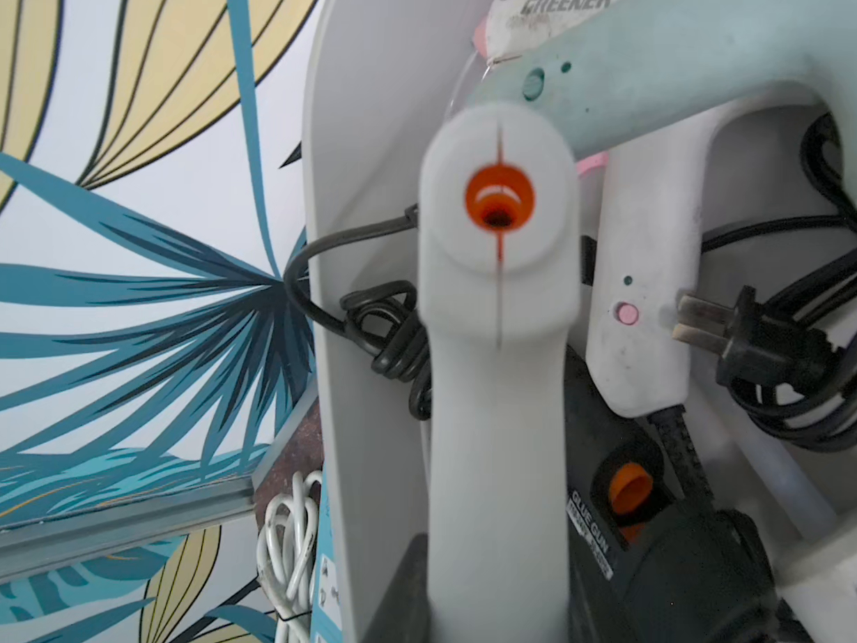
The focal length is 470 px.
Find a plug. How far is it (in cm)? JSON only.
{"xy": [769, 351], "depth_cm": 12.6}
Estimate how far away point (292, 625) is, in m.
0.343
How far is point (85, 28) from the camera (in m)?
0.189
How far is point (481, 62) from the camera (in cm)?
24.9
